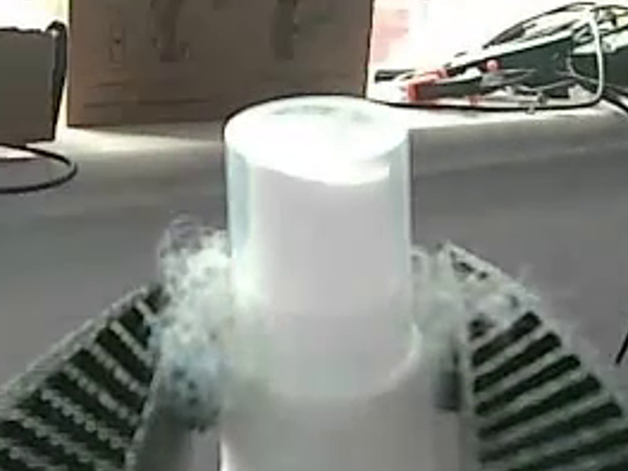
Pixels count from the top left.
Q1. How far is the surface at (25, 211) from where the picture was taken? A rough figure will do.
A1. 49 centimeters.

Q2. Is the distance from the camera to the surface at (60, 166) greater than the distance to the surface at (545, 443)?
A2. Yes.

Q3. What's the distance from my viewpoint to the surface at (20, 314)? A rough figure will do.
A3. 50 centimeters.

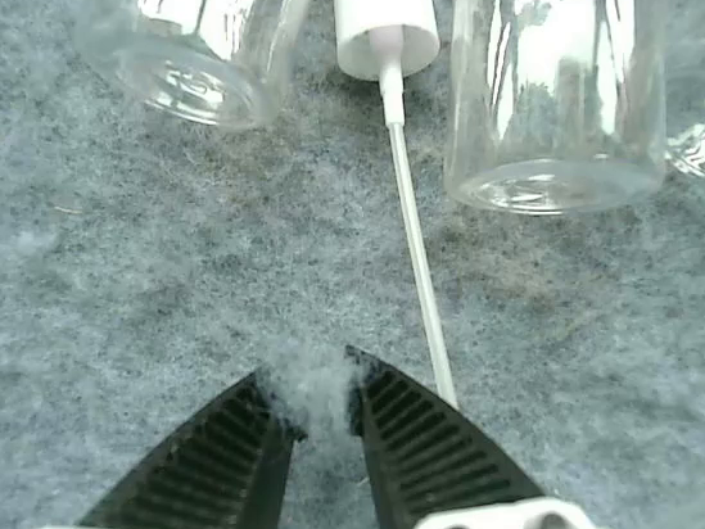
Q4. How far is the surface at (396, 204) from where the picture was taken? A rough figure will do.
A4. 14 centimeters.

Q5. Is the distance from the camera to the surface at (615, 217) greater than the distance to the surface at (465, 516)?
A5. Yes.

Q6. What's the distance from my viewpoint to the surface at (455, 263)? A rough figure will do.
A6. 14 centimeters.

